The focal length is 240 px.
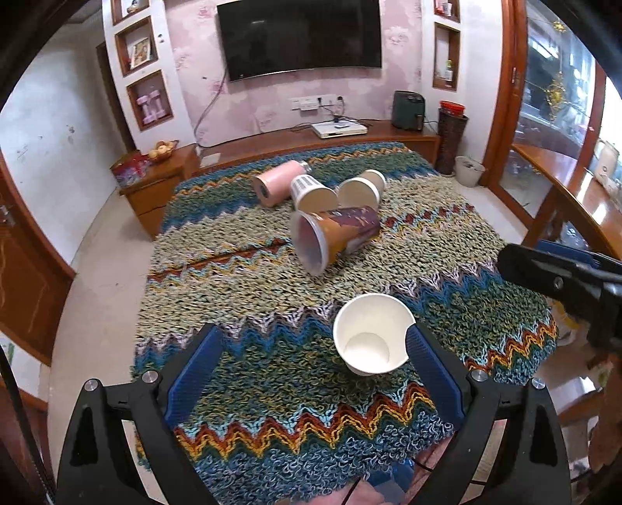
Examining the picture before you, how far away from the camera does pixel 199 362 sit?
0.086 meters

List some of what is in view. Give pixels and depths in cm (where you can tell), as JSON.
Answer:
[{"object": "orange cup", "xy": [336, 237], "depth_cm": 29.8}, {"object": "flat television", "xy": [299, 37]}]

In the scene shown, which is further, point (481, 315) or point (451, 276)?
point (451, 276)

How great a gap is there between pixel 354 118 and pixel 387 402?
192.3 centimetres

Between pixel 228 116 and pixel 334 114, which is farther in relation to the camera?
pixel 334 114

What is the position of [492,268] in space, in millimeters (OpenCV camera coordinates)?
(303, 15, 318)

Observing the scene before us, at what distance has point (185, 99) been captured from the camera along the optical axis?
122.4 cm

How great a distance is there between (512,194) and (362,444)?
210.9 centimetres

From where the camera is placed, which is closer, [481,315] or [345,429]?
[345,429]

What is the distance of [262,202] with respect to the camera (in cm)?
46.9

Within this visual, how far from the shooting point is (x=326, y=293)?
0.321 m

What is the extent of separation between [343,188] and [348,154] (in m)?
0.259

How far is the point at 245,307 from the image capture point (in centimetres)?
31.5

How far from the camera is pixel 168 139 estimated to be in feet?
4.282

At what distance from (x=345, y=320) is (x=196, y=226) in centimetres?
36.7

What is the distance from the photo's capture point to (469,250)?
1.133 ft

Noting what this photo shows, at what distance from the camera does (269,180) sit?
1.361ft

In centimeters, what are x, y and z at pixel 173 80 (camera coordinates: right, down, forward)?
(-90.0, -117.0, 102.4)
